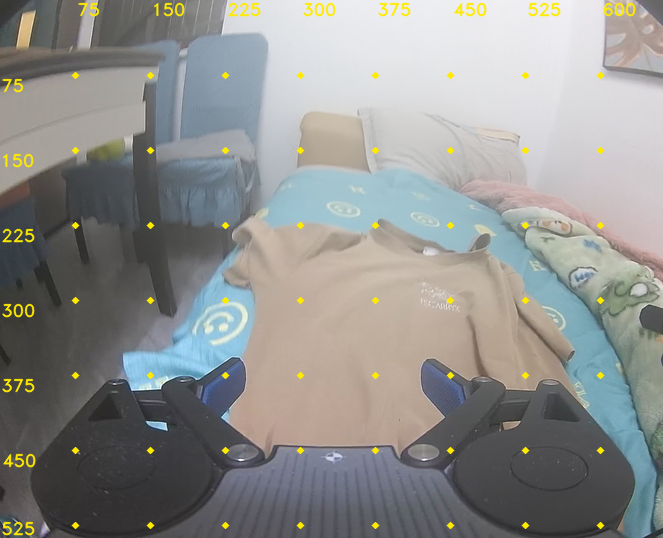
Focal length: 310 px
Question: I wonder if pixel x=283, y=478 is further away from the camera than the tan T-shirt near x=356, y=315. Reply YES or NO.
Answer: NO

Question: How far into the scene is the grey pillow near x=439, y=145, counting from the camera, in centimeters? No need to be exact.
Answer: Roughly 93cm.

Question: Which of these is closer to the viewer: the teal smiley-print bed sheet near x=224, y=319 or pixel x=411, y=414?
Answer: Pixel x=411, y=414, by the look of it.

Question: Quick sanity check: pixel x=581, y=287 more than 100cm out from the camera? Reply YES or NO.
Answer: NO

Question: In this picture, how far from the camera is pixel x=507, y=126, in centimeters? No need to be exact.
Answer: Depth: 103cm.

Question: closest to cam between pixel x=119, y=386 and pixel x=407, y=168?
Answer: The closer one is pixel x=119, y=386.

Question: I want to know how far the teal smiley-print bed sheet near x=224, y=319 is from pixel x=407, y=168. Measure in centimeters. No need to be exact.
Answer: About 80cm apart.

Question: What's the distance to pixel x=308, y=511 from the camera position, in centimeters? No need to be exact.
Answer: 4cm.

